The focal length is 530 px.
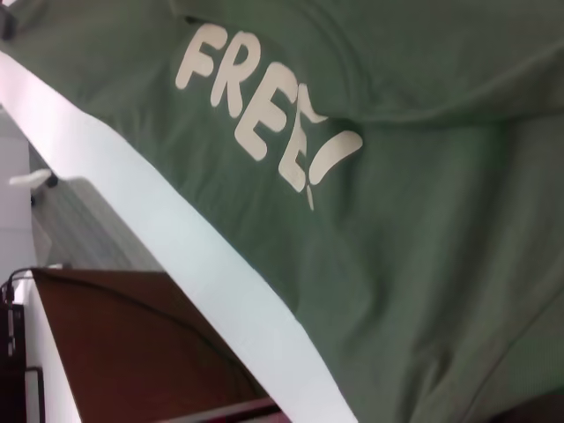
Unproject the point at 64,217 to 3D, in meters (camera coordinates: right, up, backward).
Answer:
(-0.831, -0.018, -2.009)

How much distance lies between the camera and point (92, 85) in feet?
1.621

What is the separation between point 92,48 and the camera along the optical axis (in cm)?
49.8

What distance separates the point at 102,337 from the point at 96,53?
1.387ft

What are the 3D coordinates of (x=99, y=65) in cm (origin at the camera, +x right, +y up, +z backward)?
(-17.1, 13.4, -49.0)

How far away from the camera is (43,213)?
6.975 feet

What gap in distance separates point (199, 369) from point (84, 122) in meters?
0.408

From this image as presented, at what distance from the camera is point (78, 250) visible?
1906 mm

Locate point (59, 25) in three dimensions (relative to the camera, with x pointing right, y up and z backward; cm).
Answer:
(-23.2, 19.0, -54.9)

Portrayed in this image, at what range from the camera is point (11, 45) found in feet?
2.026

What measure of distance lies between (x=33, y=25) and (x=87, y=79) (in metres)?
0.151

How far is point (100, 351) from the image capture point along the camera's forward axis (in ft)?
2.383

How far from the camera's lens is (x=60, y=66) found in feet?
1.746

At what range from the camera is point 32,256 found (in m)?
2.206

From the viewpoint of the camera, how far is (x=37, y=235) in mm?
2146

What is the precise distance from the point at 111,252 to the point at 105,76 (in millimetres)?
1356

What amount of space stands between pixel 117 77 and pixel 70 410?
1.336 feet

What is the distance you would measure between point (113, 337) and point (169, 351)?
3.25 inches
